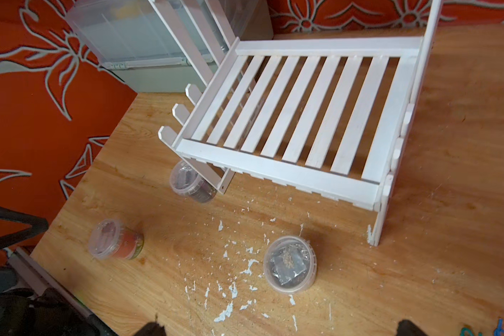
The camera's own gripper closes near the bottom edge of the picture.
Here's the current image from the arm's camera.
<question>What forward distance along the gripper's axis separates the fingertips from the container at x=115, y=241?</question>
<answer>28 cm</answer>
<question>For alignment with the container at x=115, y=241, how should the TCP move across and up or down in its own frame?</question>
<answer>left by 29 cm; down by 17 cm</answer>
